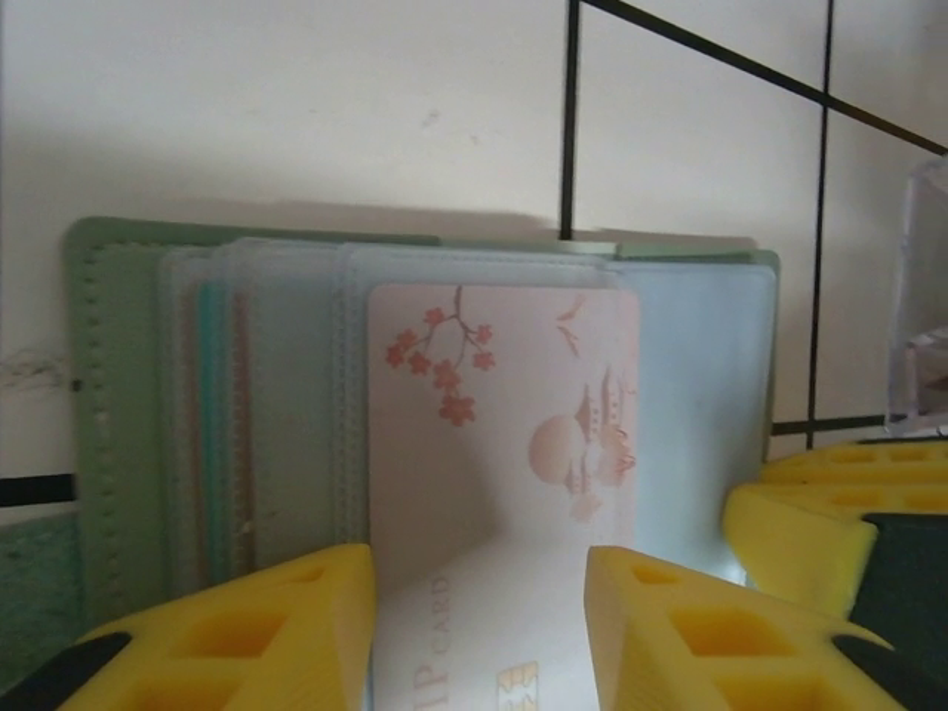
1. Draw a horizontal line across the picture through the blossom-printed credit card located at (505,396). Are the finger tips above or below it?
In the picture, the finger tips are below the blossom-printed credit card located at (505,396).
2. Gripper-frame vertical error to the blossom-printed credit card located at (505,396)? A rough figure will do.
It's 2 centimetres up in the gripper's frame.
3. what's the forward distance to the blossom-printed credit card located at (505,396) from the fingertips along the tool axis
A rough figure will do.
Around 2 centimetres forward.
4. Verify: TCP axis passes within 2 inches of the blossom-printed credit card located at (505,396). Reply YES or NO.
YES
